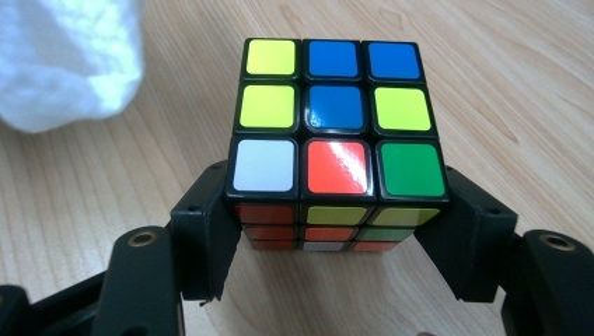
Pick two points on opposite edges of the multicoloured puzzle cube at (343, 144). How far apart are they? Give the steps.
Real size ≈ 4.8 cm
Edge pixels: (231, 142), (438, 147)
Size in the image = √((438 − 231)² + (147 − 142)²) = 207 px
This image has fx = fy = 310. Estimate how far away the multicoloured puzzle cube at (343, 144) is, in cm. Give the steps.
Depth = focal length × real size / size in the image = 310 × 4.8 / 207 = 7.2 cm
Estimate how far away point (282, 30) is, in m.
0.179
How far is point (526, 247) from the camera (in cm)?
6.1
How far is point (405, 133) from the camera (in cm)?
7.1
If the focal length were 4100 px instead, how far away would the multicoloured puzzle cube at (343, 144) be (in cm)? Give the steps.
Depth = focal length × real size / size in the image = 4100 × 4.8 / 207 = 95.1 cm
